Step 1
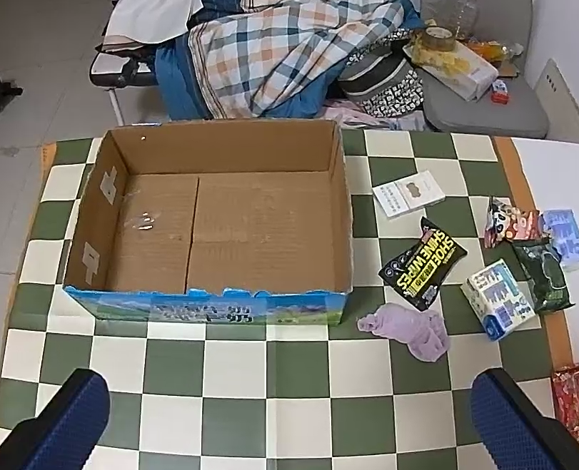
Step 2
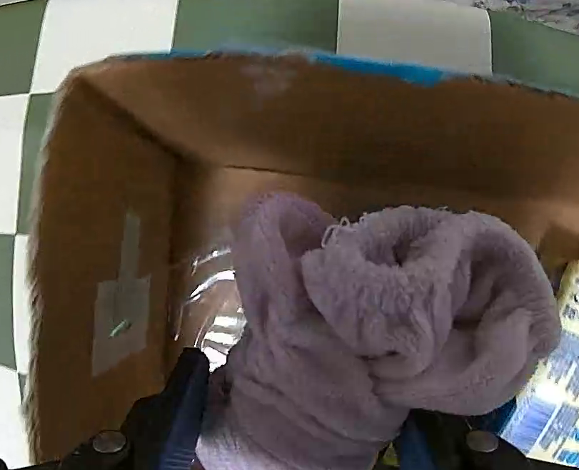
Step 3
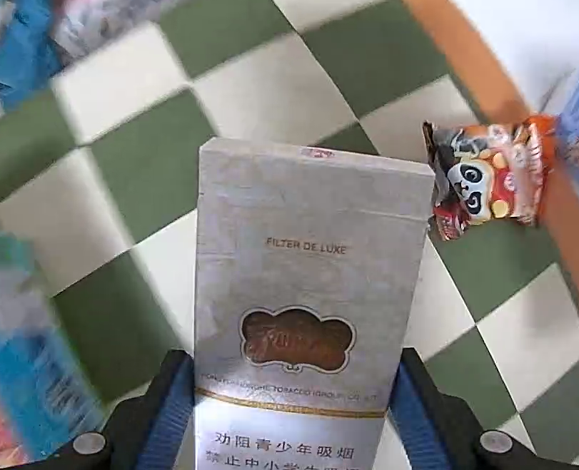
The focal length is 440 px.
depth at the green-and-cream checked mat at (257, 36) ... 26 centimetres
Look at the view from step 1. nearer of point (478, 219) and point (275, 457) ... point (275, 457)
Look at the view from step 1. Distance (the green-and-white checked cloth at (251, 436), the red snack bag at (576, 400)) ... 42 centimetres
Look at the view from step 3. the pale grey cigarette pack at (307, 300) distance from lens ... 10 centimetres
